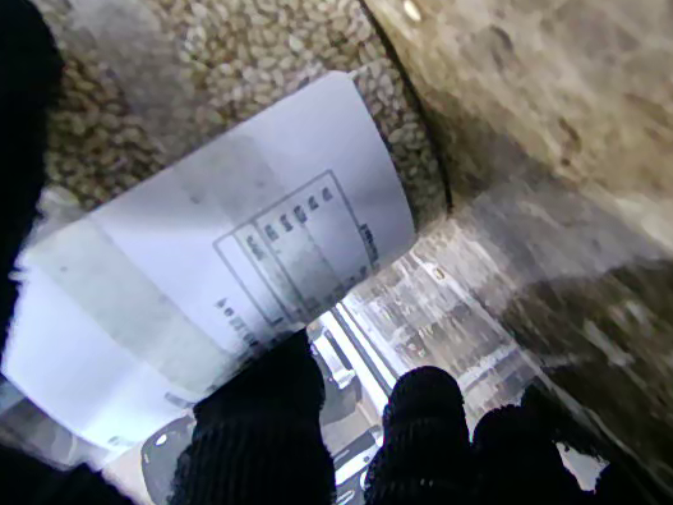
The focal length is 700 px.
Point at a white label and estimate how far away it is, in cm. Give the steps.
Pixel: (207, 262)
Edges: (16, 383), (393, 165)
Size in the image = sqrt((393 - 16)^2 + (383 - 165)^2) = 435 px
Physical size: about 5.9 cm
Distance from the camera = focal length * physical size / size in the image = 700 * 5.9 / 435 = 9.5 cm
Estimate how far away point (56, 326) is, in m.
0.090
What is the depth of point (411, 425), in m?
0.134
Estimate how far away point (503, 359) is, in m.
0.148
